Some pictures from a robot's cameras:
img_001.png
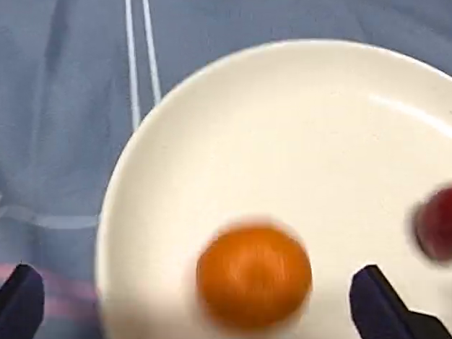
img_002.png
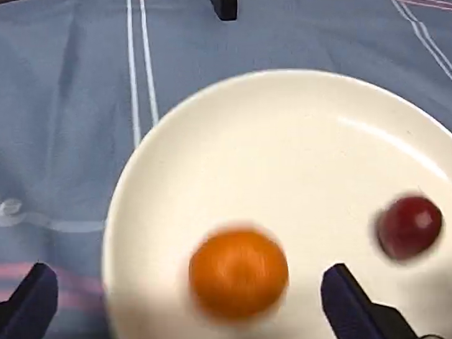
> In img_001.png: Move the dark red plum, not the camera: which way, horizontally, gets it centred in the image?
Left.
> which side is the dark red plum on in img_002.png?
Right.
